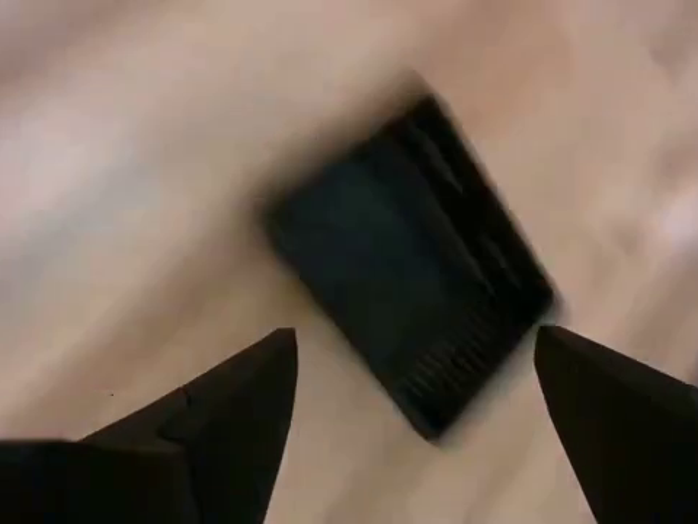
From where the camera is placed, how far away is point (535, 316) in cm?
35.0

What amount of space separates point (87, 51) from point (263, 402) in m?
0.242

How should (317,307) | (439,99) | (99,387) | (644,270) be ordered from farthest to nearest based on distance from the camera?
(644,270), (439,99), (317,307), (99,387)

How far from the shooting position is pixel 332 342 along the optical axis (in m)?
0.291

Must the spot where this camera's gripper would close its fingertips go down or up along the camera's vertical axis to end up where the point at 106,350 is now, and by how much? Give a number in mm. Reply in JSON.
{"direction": "down", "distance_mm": 25}

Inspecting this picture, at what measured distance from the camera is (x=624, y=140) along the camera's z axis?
1.297ft

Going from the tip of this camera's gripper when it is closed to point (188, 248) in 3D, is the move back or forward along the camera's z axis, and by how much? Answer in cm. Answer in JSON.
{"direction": "forward", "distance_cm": 15.4}

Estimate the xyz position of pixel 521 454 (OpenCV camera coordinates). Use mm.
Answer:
(129, 145, 344)

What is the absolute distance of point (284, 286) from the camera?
280 mm

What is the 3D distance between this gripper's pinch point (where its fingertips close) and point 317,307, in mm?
183

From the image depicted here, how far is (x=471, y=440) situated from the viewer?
0.328 meters

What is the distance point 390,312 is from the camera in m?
0.305

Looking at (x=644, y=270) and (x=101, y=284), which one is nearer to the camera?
(x=101, y=284)

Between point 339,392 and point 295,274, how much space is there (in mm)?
78

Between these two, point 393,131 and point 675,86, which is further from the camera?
point 675,86

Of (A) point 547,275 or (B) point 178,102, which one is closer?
(B) point 178,102

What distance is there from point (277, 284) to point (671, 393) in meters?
0.230

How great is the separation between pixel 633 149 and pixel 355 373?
31.5 centimetres

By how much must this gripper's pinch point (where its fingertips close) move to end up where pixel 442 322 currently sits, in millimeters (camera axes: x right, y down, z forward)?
(48, 21, 211)

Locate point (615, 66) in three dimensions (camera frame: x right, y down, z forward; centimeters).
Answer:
(23.1, -16.9, 39.4)

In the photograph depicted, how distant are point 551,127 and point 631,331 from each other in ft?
0.616

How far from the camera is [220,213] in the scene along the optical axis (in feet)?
0.881

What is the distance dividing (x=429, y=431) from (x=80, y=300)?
22.3cm

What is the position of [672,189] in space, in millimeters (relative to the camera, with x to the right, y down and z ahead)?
(298, -66, 416)

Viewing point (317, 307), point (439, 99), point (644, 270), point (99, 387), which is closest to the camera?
point (99, 387)

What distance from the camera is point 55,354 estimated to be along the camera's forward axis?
0.238m

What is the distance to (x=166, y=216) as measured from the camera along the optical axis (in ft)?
0.849
